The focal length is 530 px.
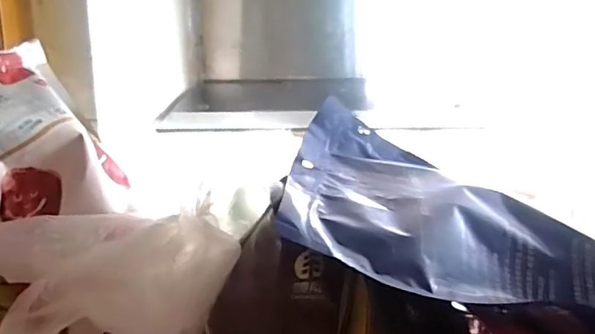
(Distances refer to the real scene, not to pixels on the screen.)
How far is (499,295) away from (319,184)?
12.6 centimetres

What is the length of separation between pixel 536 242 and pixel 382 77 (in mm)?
593

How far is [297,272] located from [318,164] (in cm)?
9.6

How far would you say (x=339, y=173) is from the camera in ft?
1.190

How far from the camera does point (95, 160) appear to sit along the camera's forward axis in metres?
0.407

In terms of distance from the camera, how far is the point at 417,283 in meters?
0.263

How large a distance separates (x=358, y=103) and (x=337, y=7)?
0.728 feet

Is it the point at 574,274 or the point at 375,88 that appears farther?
the point at 375,88

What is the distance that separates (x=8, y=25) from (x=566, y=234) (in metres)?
0.514

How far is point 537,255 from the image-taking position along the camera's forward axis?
337mm

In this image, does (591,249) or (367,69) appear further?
(367,69)

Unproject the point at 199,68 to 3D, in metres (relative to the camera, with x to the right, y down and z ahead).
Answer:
(-0.167, -0.169, 0.952)

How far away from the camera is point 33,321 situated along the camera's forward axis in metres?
0.331

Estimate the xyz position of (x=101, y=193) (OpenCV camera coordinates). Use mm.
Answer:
(-142, 20, 397)

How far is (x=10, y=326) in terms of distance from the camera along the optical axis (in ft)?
1.062

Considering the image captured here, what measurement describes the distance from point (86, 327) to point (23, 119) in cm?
14.9

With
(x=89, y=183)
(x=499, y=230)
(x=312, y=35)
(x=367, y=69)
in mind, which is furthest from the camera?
(x=312, y=35)

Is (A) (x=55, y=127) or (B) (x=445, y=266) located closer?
(B) (x=445, y=266)

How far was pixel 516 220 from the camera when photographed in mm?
355

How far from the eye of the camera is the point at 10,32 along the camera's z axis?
524 mm

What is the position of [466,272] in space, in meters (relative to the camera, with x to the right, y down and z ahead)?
(0.097, 0.061, 0.296)

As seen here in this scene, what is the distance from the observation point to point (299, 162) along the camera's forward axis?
1.168 ft

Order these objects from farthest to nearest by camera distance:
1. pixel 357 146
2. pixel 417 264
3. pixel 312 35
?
pixel 312 35, pixel 357 146, pixel 417 264
